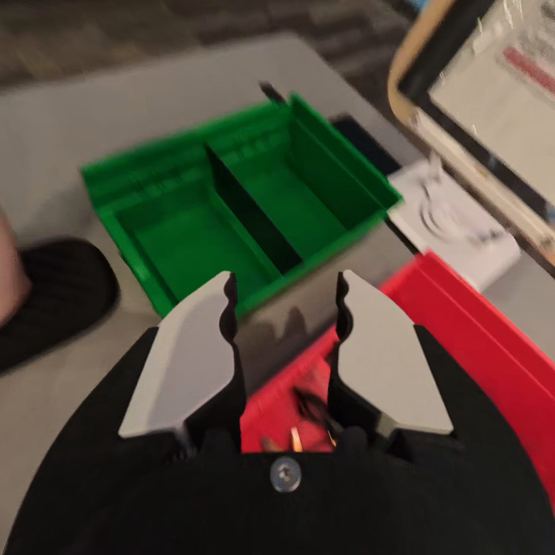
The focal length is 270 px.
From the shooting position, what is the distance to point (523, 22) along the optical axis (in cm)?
24.1

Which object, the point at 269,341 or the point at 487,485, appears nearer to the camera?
the point at 487,485

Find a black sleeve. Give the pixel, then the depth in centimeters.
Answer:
(51, 300), 30.5 centimeters

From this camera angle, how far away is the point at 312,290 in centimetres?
36.0

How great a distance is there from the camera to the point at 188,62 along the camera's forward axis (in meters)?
0.544

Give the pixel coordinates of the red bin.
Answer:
(480, 342)

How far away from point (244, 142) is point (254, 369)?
0.980 ft

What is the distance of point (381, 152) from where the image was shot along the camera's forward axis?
49.5 cm

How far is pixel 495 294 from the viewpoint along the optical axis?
385mm

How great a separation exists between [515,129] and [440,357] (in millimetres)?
315

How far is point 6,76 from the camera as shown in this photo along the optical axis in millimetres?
1544

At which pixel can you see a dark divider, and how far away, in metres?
(250, 211), 0.340 metres

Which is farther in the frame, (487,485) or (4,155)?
(4,155)

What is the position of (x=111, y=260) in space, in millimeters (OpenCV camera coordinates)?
(-211, -20, 352)

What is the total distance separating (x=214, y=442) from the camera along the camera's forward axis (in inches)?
2.26

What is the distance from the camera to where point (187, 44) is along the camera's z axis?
6.100ft

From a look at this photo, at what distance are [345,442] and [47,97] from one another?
64.7 cm

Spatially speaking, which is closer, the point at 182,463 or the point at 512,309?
the point at 182,463

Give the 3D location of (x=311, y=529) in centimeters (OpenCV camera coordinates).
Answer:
(0.6, 4.1, 4.1)

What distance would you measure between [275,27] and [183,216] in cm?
246.0
